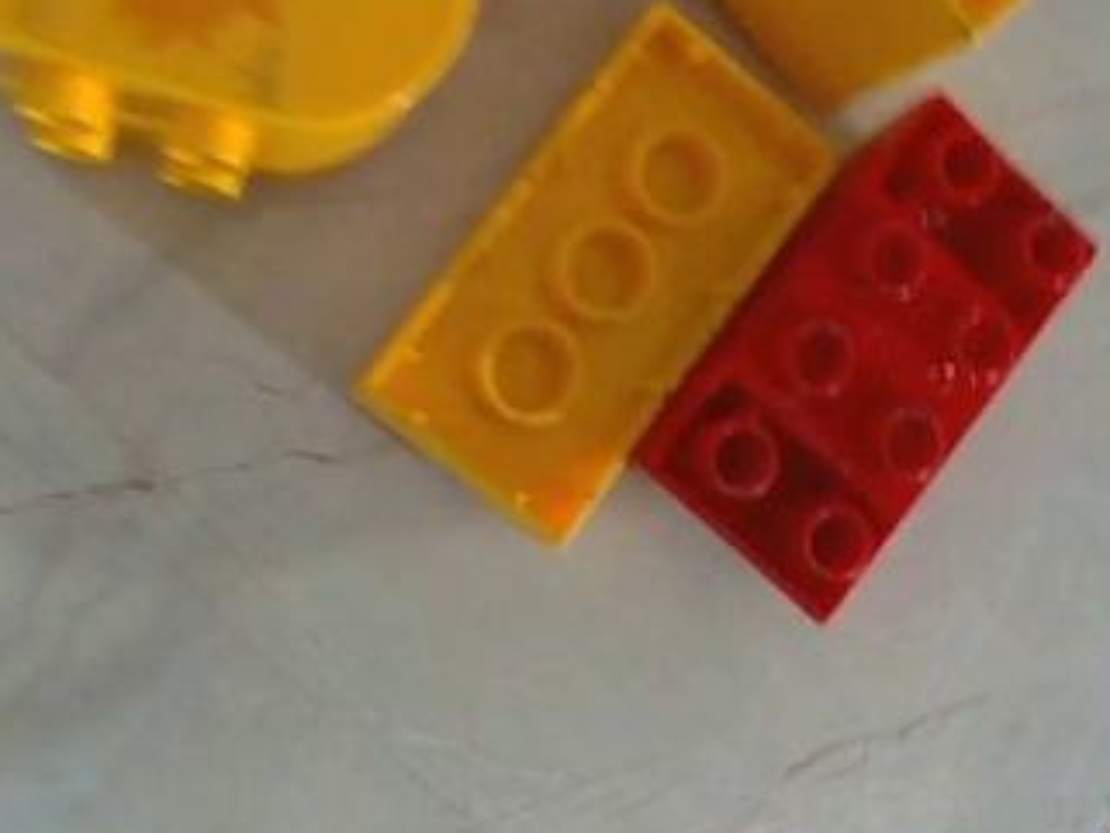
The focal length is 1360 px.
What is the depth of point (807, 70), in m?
0.181
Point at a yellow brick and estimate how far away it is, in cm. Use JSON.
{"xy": [596, 267], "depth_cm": 17.1}
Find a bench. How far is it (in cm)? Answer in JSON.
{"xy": [70, 693], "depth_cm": 16.5}
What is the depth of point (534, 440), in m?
0.167
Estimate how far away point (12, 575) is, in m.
0.164
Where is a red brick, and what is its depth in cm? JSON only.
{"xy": [866, 354], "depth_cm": 17.0}
